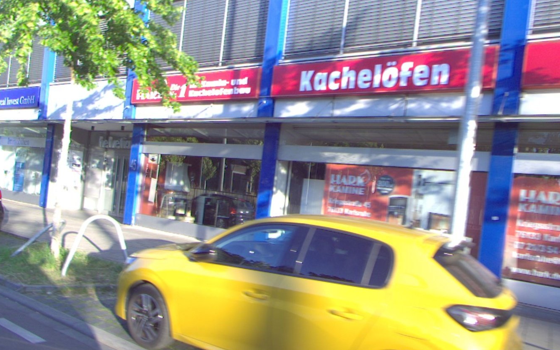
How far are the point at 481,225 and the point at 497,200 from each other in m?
0.53

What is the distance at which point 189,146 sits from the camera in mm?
11898

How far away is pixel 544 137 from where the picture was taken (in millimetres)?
7656

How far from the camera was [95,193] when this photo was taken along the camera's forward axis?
54.1ft

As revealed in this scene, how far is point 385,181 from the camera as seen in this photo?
335 inches

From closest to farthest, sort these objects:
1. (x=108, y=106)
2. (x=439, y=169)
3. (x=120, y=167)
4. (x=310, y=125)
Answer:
(x=439, y=169)
(x=310, y=125)
(x=108, y=106)
(x=120, y=167)

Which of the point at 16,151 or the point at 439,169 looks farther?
the point at 16,151

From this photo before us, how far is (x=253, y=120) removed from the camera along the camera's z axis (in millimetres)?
9186

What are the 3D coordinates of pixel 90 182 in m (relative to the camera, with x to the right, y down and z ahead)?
(-7.45, 0.30, 16.77)

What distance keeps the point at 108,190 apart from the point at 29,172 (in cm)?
336

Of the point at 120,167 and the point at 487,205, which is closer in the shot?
the point at 487,205

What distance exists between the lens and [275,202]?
10.0 meters

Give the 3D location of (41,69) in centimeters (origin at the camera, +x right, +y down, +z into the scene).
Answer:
(-892, -375, 1641)

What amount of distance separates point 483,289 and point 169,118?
1043cm

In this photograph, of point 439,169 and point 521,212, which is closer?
point 521,212

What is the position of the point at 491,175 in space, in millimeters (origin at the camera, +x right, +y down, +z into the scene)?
(3771, 1, 7218)

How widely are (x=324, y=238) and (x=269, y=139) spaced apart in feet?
22.9

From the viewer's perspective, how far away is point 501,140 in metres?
7.18

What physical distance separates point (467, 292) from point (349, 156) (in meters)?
6.38

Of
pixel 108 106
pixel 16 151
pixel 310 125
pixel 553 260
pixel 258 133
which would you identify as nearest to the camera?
pixel 553 260

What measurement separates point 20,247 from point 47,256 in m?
1.61

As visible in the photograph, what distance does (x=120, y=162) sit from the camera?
51.3ft

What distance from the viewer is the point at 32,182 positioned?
1771 centimetres
